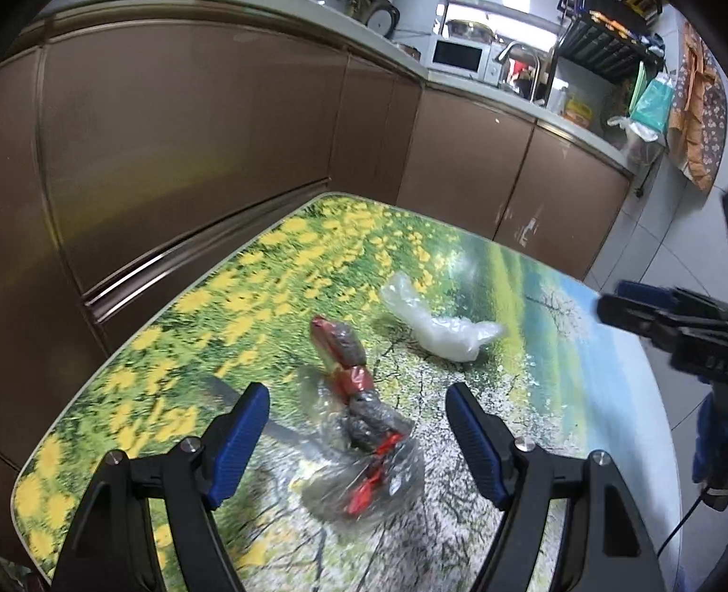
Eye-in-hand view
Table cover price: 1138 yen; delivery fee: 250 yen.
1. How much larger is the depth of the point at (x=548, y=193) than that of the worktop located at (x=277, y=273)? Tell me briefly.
Roughly 62.7 cm farther from the camera.
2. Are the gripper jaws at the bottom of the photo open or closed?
Open, with a gap between them
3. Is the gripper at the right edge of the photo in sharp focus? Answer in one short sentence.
No, the gripper at the right edge looks blurry.
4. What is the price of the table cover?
1138 yen
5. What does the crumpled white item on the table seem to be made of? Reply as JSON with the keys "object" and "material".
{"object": "crumpled white item", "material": "plastic"}
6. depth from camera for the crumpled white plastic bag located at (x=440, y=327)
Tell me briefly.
21.3 cm from the camera.
